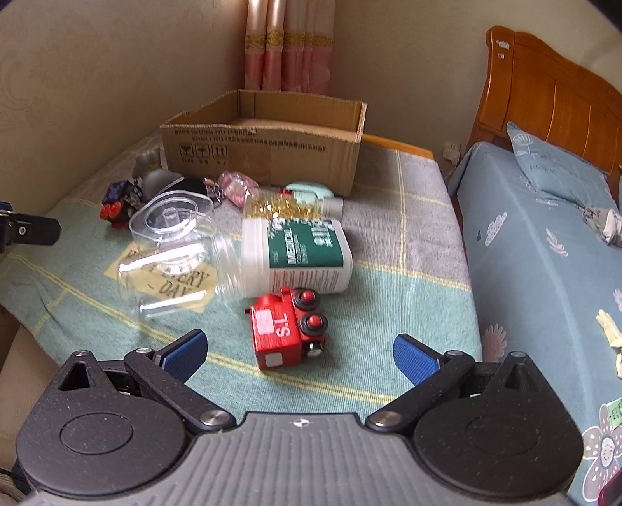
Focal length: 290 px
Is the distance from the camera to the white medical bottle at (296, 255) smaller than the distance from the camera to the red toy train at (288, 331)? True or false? false
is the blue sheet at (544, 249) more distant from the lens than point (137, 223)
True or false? true
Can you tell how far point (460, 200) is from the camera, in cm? about 113.1cm
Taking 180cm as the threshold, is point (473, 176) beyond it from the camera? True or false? false
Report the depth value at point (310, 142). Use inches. about 11.9in
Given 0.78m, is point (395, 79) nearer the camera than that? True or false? false
